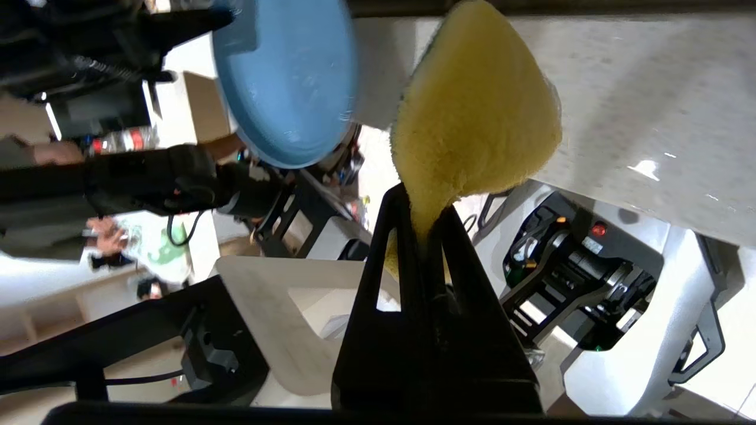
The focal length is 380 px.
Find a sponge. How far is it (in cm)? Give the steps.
Pixel: (478, 112)
Opposite edges: (391, 153), (537, 64)
Size in the image = sqrt((537 - 391)^2 + (153 - 64)^2) = 171 px
Actual size: about 5.1 cm
Depth = focal length * actual size / size in the image = 380 * 5.1 / 171 = 11.3 cm
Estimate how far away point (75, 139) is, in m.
1.19
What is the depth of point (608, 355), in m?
0.88
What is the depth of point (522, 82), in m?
0.11
